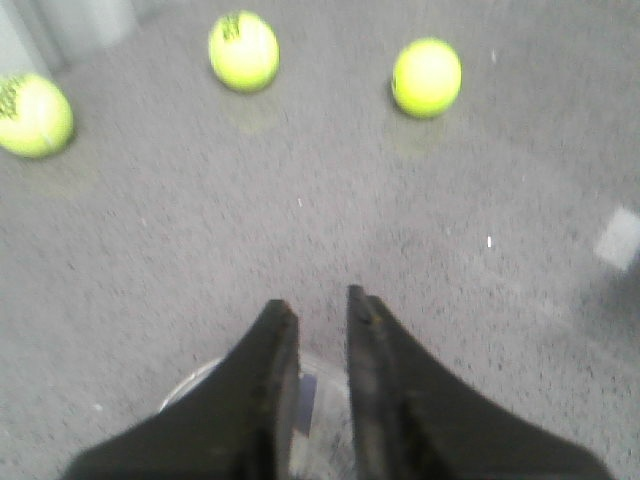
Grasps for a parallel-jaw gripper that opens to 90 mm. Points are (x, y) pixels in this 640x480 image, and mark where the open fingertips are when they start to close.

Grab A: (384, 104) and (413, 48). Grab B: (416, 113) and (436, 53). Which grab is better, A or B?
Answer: B

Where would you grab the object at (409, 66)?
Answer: [[389, 80], [465, 86]]

